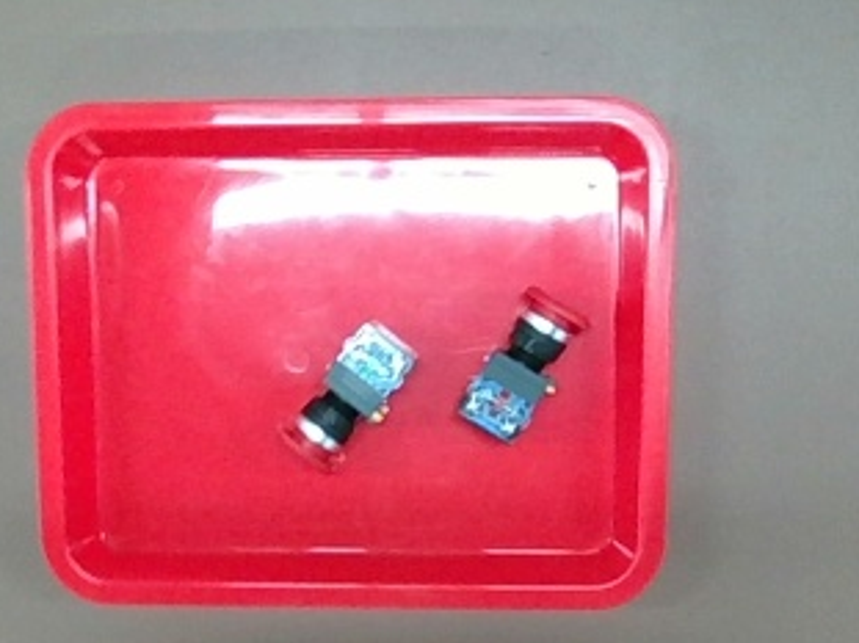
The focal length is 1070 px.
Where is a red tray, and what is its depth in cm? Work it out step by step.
Pixel: (216, 241)
Edges: (34, 354), (669, 354)
Size in the image = 669 - 34 = 635 px
Actual size ≈ 33.2 cm
Depth = focal length * actual size / size in the image = 1070 * 33.2 / 635 = 55.9 cm
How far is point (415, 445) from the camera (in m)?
0.589
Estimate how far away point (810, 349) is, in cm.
57.4
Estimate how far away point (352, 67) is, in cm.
56.7
